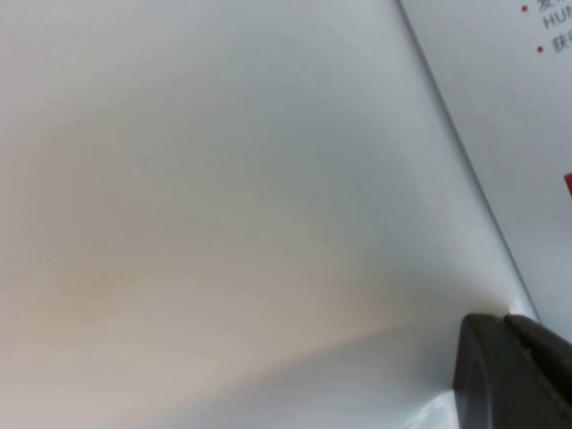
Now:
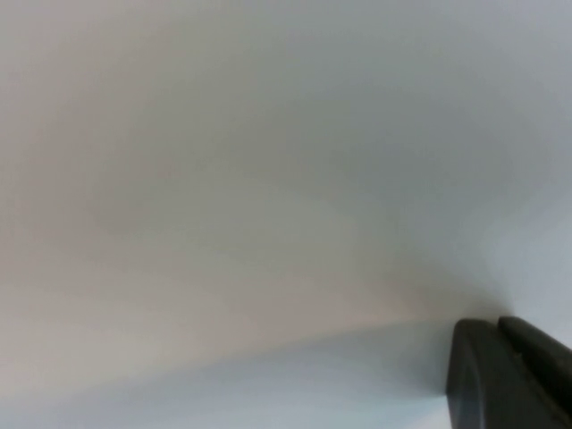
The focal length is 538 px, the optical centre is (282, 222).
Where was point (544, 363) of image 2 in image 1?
on the gripper
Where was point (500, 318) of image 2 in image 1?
on the gripper
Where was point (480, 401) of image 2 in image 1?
on the gripper
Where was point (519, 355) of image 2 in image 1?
on the gripper
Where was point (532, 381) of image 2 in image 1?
on the gripper
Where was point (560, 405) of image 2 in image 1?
on the gripper
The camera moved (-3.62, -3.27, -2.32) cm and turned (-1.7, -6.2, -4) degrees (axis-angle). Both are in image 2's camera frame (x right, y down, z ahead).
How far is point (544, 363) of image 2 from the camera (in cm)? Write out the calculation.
In image 1: it moves with the camera, so can't triangulate
Estimated depth ≈ 9.0 cm
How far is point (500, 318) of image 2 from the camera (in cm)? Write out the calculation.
In image 1: it moves with the camera, so can't triangulate
Estimated depth ≈ 11.2 cm
